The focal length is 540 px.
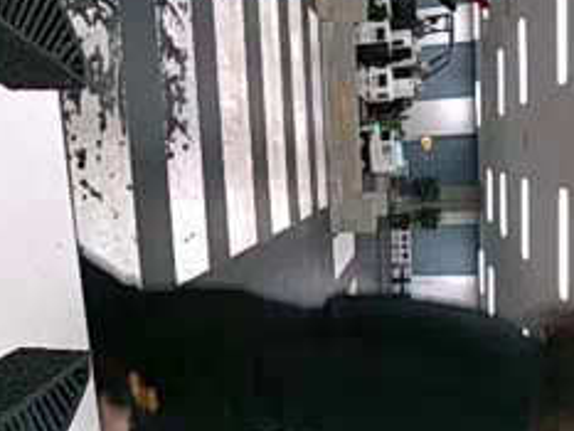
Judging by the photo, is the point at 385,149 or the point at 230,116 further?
the point at 385,149

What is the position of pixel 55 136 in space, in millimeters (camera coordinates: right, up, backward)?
(-283, 96, -649)

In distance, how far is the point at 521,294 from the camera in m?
8.550

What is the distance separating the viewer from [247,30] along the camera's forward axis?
372.4 cm

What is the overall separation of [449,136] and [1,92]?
39.148 ft

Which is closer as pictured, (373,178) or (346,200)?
(346,200)

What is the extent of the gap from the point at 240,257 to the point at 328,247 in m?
3.079

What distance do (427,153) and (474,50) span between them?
241.2cm

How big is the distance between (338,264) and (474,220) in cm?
584.9

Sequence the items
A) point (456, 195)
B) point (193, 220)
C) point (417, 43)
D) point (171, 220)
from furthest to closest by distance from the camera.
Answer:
point (456, 195)
point (417, 43)
point (193, 220)
point (171, 220)

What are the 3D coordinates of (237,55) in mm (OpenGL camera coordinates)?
(-325, 1054, -3518)

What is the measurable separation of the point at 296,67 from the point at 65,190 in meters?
4.658

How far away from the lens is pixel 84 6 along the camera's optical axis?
1.935 meters

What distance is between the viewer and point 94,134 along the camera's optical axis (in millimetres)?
1981

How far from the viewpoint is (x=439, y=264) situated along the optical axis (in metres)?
11.979

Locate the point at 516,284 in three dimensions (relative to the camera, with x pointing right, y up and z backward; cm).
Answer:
(387.5, -116.9, -907.0)

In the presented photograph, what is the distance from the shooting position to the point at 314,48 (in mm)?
5908

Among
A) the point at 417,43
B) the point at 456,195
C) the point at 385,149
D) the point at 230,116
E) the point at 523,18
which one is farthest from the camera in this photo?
the point at 456,195

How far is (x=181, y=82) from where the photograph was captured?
268.8cm

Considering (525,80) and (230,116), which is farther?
(525,80)

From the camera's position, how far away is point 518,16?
8.212 metres

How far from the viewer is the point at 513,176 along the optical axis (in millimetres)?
9118

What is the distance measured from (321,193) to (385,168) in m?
3.310
